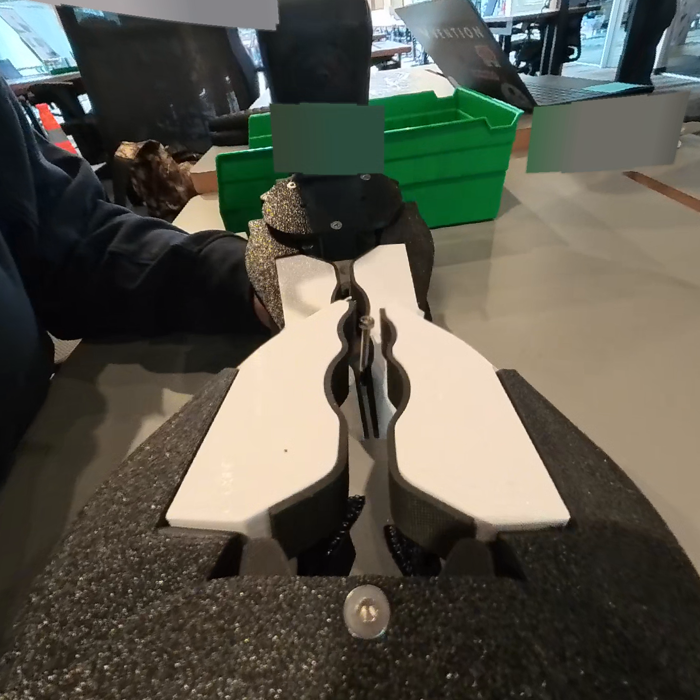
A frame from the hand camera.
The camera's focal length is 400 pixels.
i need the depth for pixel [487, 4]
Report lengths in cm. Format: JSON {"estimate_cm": 458}
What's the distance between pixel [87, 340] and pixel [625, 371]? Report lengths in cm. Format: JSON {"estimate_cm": 40}
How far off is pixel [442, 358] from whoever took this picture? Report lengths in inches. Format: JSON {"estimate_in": 4}
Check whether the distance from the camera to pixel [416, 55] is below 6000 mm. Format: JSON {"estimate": true}
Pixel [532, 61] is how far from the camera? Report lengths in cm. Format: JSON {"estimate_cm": 380}
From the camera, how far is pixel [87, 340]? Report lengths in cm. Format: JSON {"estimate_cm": 34}
